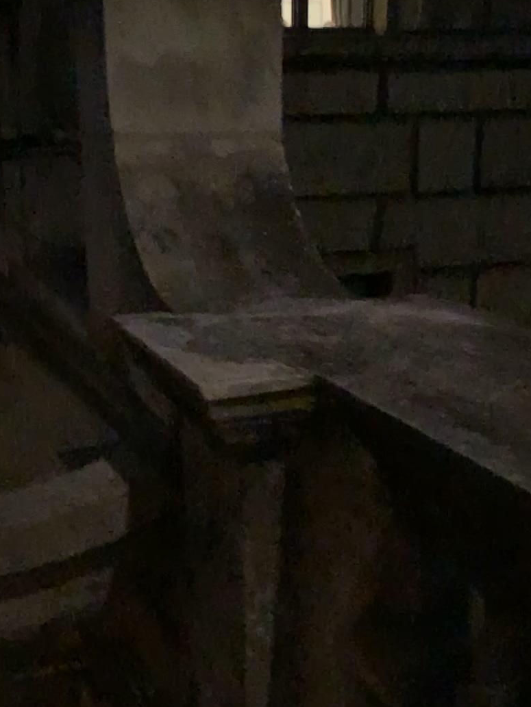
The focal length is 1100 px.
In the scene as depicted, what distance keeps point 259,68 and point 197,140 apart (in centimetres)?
22

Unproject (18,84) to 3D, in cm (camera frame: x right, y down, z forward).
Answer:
(-79, -86, 352)

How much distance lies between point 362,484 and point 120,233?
3.29ft

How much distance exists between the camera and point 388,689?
5.91 ft

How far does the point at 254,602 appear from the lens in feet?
5.79

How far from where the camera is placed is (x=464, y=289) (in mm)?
2162

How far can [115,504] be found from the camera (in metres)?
1.86

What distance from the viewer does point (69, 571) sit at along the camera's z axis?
6.05 ft

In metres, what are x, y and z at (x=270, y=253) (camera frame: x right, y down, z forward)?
(0.01, -0.21, 2.32)

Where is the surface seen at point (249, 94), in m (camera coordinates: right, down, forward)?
(-0.04, -0.57, 2.45)

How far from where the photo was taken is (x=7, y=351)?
399cm

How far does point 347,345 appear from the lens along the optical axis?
172 centimetres

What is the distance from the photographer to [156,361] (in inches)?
70.2

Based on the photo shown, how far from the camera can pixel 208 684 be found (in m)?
1.89
